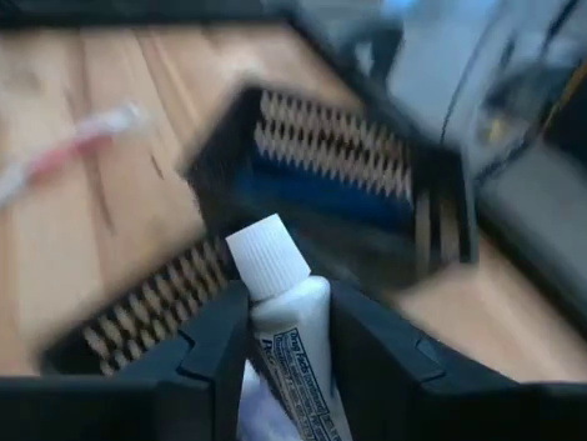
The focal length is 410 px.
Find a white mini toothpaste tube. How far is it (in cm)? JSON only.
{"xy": [289, 292], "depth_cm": 9.5}
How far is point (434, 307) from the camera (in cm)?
24.3
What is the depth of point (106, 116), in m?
0.308
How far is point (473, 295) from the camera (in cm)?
25.4
